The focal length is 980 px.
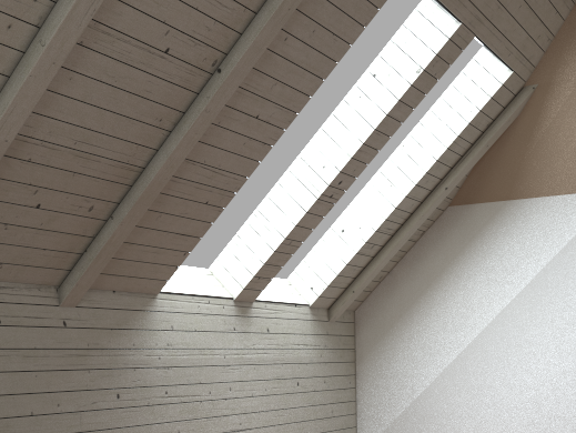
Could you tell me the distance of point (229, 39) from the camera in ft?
8.40

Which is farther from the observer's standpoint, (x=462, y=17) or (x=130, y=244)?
(x=462, y=17)

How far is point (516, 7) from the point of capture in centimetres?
354

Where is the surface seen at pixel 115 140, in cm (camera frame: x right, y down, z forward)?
(-43, -19, 251)

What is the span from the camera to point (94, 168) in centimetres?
253

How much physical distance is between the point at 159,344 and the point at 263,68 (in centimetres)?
98

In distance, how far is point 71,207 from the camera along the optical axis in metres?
2.57

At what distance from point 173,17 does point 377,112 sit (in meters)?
1.24

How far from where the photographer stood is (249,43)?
8.42 feet

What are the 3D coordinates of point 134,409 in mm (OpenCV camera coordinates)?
(-485, 603, 3026)

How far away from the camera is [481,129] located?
4.09m

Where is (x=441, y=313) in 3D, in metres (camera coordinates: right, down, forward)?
(0.69, 0.44, 4.42)

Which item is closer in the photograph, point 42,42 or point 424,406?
point 42,42

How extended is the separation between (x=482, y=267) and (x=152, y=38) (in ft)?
7.89

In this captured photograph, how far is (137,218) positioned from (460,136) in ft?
5.56

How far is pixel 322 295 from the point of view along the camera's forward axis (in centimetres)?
420

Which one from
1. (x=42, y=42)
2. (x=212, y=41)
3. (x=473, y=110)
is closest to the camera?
(x=42, y=42)

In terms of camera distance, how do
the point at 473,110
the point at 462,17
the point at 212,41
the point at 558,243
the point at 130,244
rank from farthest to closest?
the point at 558,243 > the point at 473,110 > the point at 462,17 > the point at 130,244 > the point at 212,41

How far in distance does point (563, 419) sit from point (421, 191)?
1136 millimetres

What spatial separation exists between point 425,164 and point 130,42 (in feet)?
6.39

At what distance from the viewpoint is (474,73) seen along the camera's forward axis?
398 cm

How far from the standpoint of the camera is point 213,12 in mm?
2448

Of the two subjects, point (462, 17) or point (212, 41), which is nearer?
point (212, 41)
